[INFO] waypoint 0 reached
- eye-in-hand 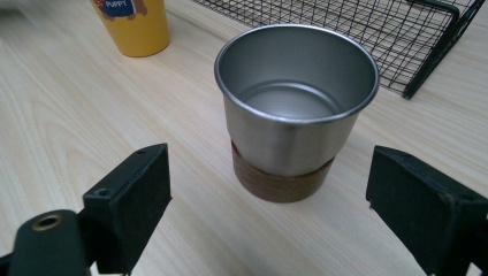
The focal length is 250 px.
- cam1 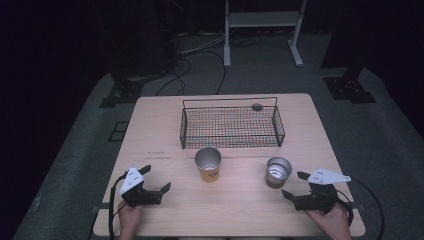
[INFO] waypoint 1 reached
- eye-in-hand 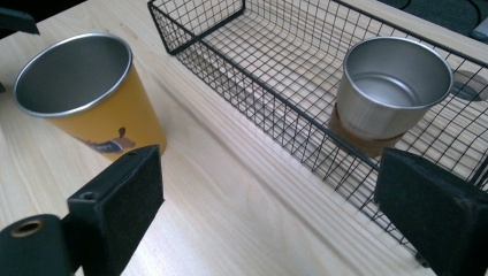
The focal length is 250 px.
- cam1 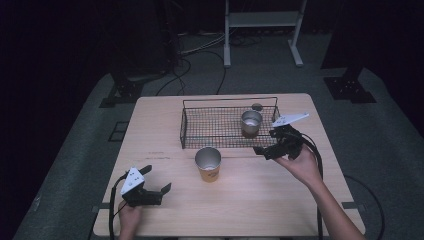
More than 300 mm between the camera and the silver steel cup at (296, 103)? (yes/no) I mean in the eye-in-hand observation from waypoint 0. No.
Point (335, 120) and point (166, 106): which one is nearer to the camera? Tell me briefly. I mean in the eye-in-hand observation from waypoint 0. Comparing point (335, 120) with point (166, 106), the nearer to the camera is point (335, 120).
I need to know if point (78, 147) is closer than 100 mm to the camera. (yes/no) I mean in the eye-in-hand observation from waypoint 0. No.
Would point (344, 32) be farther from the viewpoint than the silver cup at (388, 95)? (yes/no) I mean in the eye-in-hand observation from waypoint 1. Yes.
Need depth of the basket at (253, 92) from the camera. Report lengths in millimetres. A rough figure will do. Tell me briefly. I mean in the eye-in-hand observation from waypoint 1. Measured from the camera, the basket at (253, 92) is 302 mm away.
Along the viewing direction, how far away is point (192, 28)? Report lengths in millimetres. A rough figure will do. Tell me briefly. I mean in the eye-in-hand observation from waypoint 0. Measured from the camera, point (192, 28) is 309 mm away.
